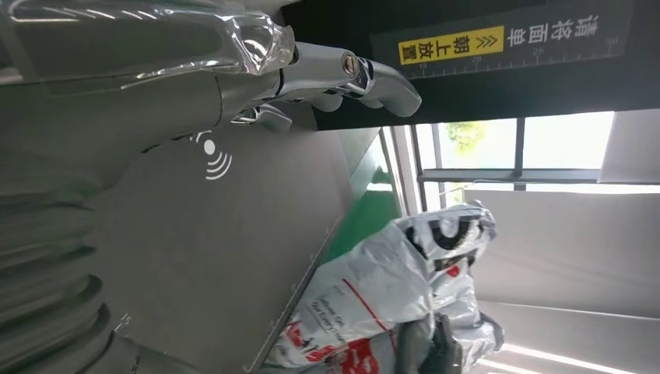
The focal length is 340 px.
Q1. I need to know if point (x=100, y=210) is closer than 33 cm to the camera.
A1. Yes

